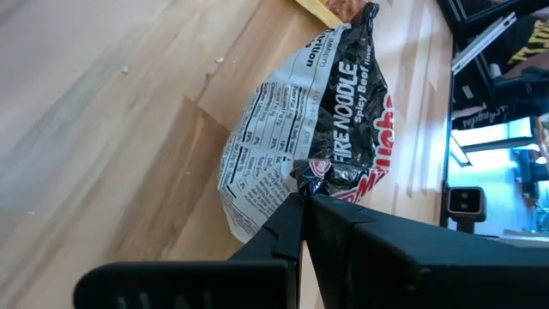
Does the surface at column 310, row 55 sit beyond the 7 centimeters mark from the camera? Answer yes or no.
yes
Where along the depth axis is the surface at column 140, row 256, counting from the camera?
approximately 14.3 centimeters
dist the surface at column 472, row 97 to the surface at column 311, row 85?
approximately 78.3 centimeters
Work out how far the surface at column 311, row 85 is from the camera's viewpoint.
approximately 13.9 centimeters
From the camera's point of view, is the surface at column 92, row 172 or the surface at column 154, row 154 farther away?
the surface at column 154, row 154
